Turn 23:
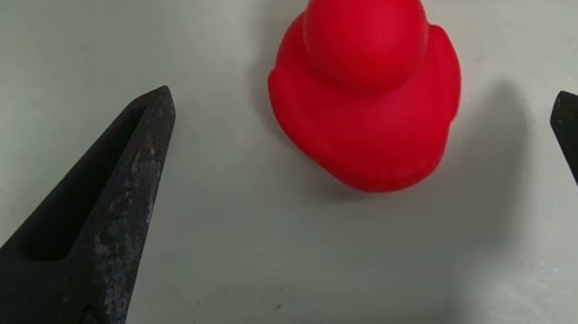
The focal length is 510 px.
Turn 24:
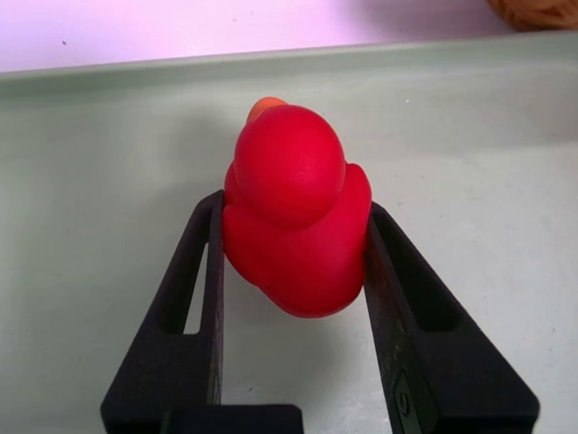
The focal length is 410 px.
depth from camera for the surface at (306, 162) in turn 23 13.9 cm
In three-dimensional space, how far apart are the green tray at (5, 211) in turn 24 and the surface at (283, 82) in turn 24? 11.5 cm
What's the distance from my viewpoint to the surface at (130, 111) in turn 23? 10.8 cm
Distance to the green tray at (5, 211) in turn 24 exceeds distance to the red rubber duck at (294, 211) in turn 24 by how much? 2.8 cm
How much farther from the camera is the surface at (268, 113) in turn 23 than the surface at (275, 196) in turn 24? 2.9 cm
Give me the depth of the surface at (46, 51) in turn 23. 14.3 cm
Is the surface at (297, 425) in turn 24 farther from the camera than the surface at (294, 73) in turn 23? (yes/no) no
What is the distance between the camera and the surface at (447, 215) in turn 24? 16.5 cm
